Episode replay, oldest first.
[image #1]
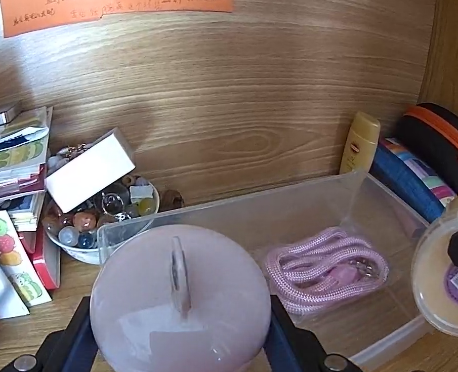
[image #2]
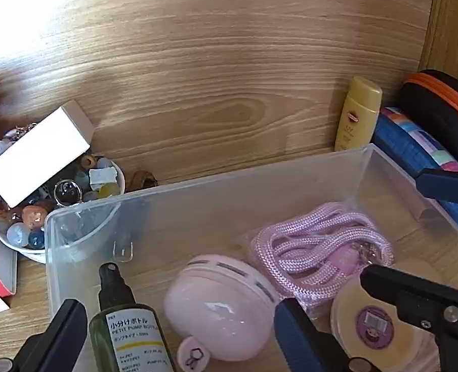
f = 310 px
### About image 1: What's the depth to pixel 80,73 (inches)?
10 in.

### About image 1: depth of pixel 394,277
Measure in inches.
10 in.

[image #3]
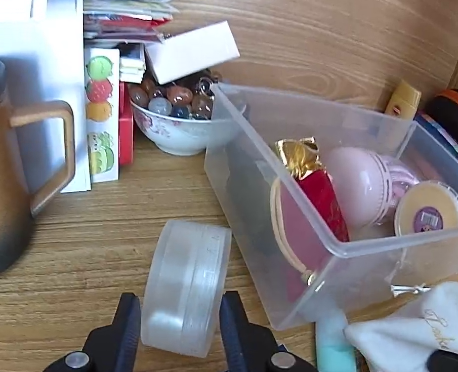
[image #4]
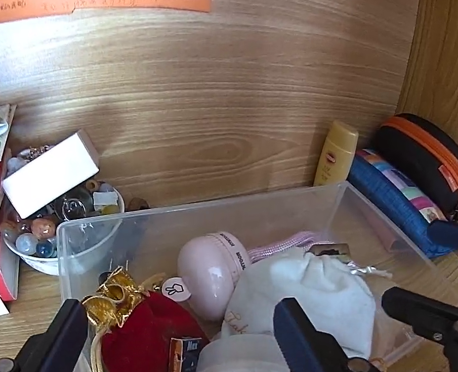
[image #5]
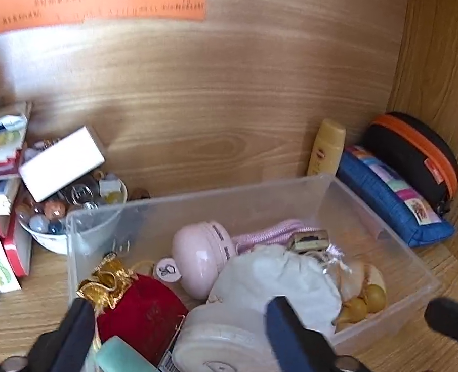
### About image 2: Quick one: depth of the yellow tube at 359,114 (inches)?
13 in.

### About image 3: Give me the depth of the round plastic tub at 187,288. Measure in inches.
4 in.

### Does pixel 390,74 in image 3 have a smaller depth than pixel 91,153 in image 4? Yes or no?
No.

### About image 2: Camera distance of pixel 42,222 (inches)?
7 in.

